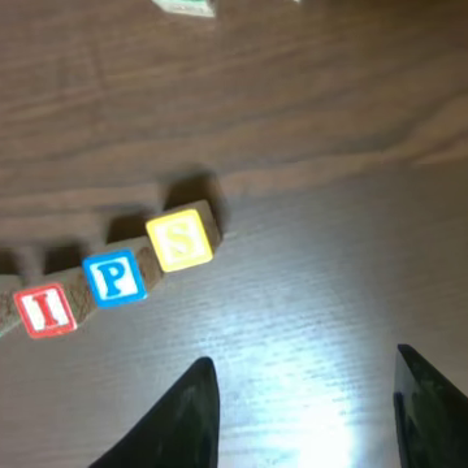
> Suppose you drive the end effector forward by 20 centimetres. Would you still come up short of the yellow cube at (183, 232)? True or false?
False.
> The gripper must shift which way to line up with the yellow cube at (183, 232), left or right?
Left.
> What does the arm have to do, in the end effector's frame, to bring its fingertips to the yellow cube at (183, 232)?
6.1 centimetres left, 2.5 centimetres down, 13.7 centimetres forward.
